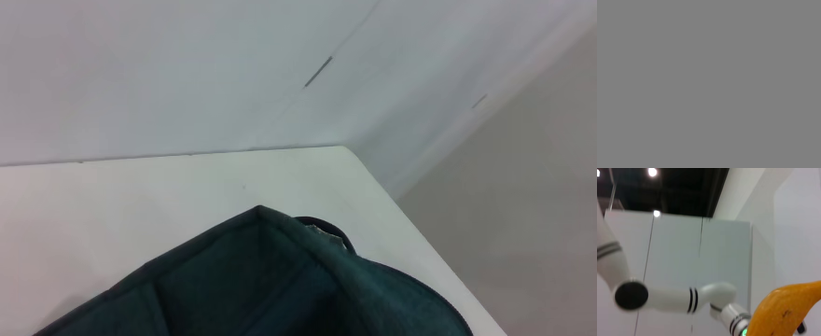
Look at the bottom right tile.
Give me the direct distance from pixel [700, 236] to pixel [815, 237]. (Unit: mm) approx. 866mm
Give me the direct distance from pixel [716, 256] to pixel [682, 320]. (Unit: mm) approx. 463mm
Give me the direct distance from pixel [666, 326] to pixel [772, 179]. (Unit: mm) approx. 1060mm
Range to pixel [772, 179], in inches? approx. 47.5in
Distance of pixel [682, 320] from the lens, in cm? approx. 130.3cm
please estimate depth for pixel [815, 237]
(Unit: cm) approx. 73.9cm
